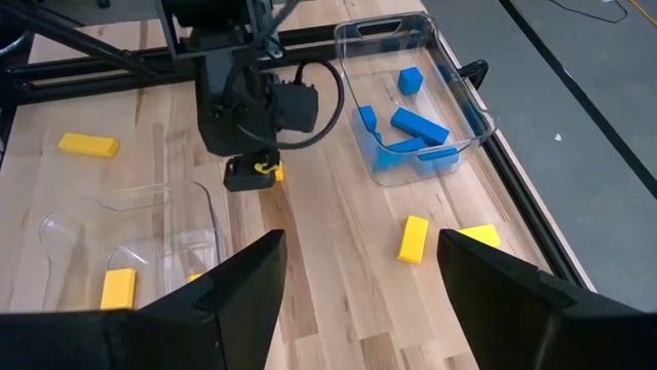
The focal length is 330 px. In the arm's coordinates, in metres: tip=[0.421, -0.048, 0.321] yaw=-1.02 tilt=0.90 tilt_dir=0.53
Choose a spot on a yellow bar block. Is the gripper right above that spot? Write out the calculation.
Yellow bar block: at (117, 299)
Going straight down, the gripper lands at: (337, 346)
Offset right in the image ≈ -0.257 m
Offset up in the image ≈ 0.045 m
Image right, in the arm's axes = (cos(yaw), sin(yaw)) = (cos(-1.02), sin(-1.02)) = (0.523, -0.852)
Image up, in the arm's axes = (-sin(yaw), cos(yaw)) = (0.852, 0.523)
Move = offset right × image right + offset up × image up = -0.257 × (0.523, -0.852) + 0.045 × (0.852, 0.523) = (-0.096, 0.242) m
Target = tip + move = (0.421, -0.048) + (-0.096, 0.242) = (0.325, 0.194) m
Length of the move = √((-0.096)² + 0.242²) = 0.260 m
Lined up (within 0.02 m)? 0.260 ≥ 0.02, so no
